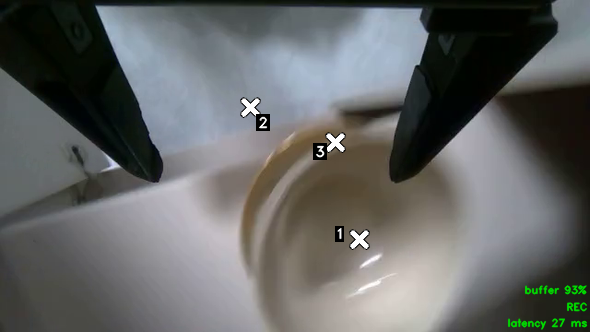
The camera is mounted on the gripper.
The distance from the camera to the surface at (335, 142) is 215 millimetres.
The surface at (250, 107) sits 615 millimetres from the camera.
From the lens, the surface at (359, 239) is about 236 millimetres away.
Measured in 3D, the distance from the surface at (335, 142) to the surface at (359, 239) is 80 millimetres.
